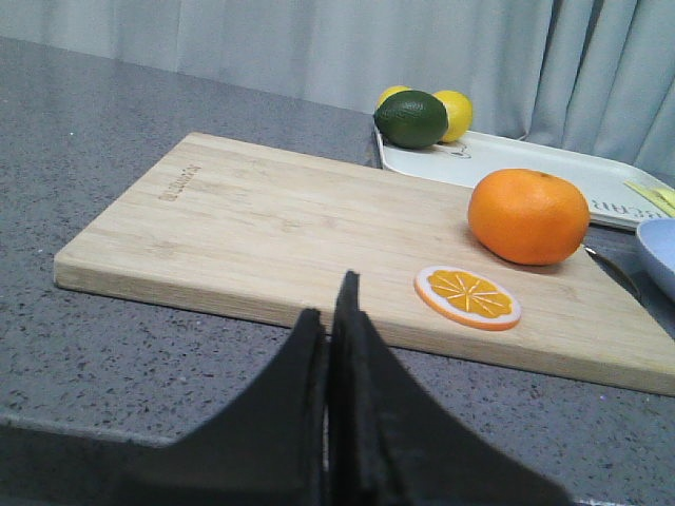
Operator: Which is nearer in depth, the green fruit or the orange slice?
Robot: The orange slice.
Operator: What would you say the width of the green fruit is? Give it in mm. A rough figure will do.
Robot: 73 millimetres.
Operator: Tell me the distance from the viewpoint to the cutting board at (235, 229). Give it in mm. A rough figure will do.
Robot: 308 millimetres.
